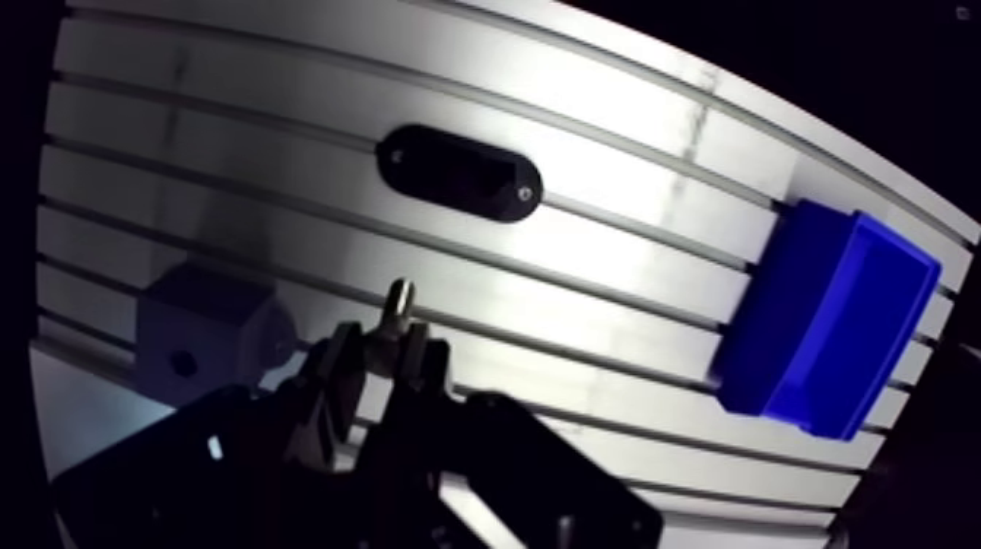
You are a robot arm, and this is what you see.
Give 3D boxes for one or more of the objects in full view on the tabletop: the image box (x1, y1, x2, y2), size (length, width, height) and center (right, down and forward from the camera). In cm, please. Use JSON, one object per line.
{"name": "black oval plate", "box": [375, 126, 543, 222], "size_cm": [10.3, 4.4, 1.9], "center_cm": [-1.9, -6.3, 34.1]}
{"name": "blue plastic bin", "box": [714, 201, 942, 439], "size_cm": [16.3, 11.4, 7.7], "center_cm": [24.4, 3.5, 35.3]}

